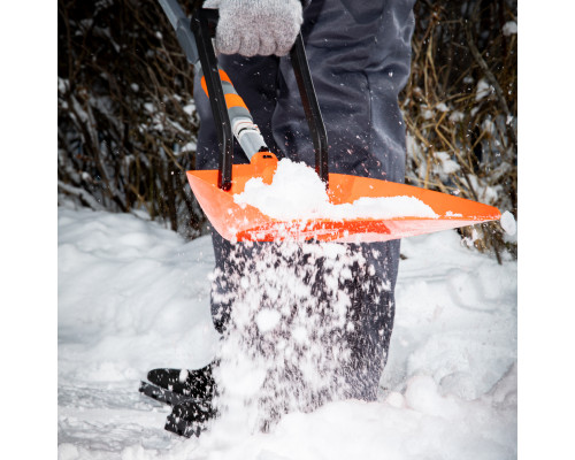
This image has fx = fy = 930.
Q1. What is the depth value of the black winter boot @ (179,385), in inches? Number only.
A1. 58.6

